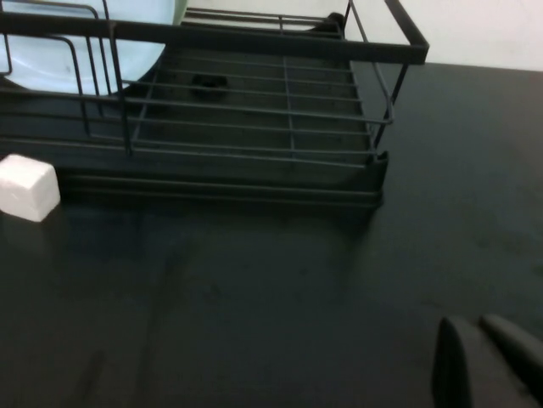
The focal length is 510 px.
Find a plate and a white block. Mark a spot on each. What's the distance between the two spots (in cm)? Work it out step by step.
Plate: at (42, 61), depth ≈ 46.5 cm
White block: at (29, 184), depth ≈ 34.5 cm
Gap across the image ≈ 12.5 cm
Depth gap = 46.5 - 34.5 = 12.0 cm
Total distance = sqrt(gap across the image^2 + depth gap^2) = sqrt(12.5^2 + 12.0^2) = 17.3 cm
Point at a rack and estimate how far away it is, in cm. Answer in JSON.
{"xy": [248, 110], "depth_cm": 46.7}
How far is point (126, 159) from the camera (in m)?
0.404
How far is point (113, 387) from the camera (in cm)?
27.7
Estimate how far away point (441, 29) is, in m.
0.649
